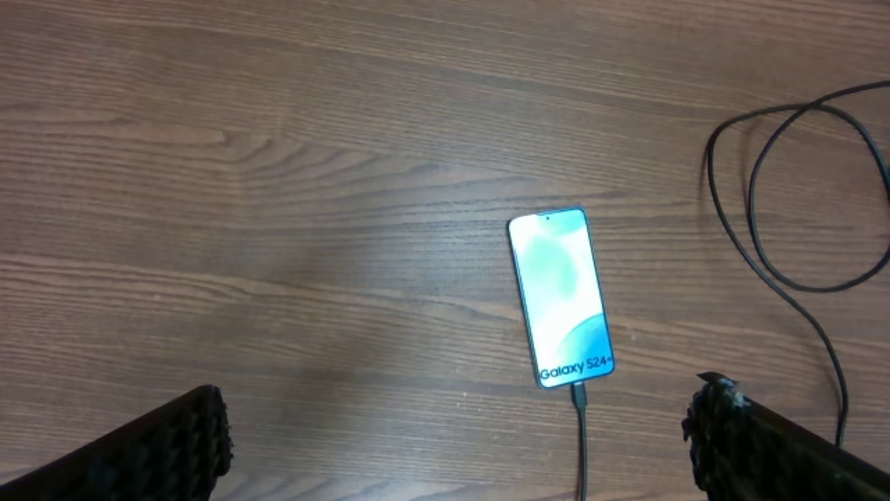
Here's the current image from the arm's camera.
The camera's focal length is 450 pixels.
Q1. How far sideways must you move the gripper to be aligned with the phone? Roughly is fine.
A1. 0.11m right.

Q2. If we only count the gripper's forward direction, how far is the phone from the fingertips? Roughly is fine.
A2. Around 0.27m.

